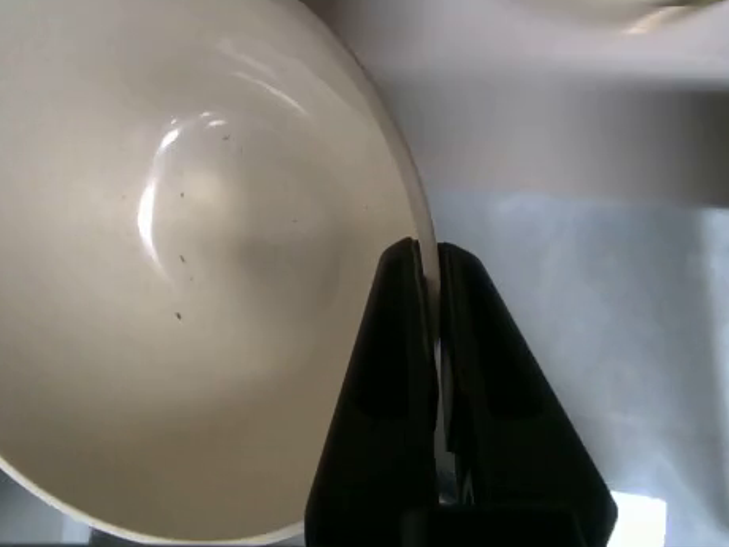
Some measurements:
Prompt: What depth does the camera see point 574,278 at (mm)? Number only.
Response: 573

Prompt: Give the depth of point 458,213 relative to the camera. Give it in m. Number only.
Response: 0.549

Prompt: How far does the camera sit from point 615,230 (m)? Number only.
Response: 0.523

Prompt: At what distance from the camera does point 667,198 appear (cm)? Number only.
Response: 46.3

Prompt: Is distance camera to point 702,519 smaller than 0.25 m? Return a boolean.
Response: False

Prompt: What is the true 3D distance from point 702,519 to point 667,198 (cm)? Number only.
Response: 35.9

